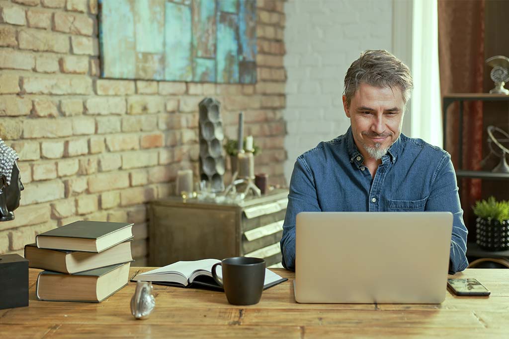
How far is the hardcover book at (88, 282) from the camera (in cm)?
145.0
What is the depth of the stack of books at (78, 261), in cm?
145.8
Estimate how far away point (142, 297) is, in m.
1.330
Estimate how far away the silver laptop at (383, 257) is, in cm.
134.3
